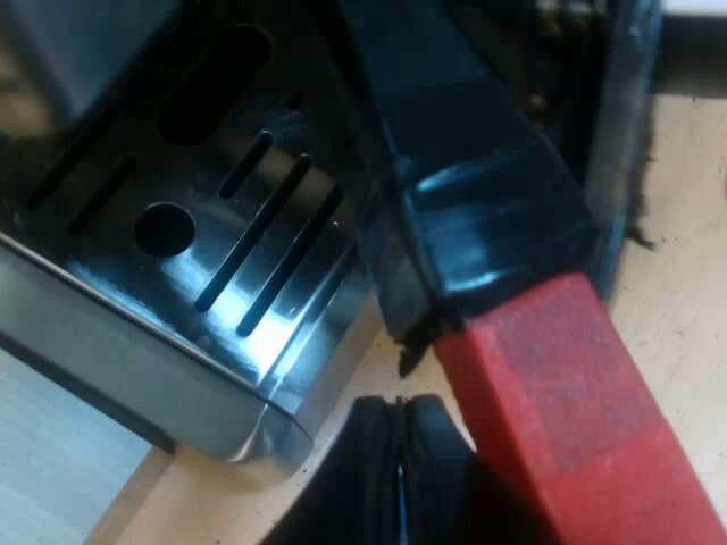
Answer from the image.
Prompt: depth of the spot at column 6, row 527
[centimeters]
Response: Roughly 19.9 cm from the viewpoint.

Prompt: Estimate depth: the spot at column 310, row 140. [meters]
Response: Maybe 0.244 m.

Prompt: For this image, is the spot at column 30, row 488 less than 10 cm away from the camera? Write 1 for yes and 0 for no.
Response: 0

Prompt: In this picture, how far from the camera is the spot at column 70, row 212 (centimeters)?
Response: Somewhere near 22.3 cm.

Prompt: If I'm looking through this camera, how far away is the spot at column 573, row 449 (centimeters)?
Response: Approximately 8.2 cm.

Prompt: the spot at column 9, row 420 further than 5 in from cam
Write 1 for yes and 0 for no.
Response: 1

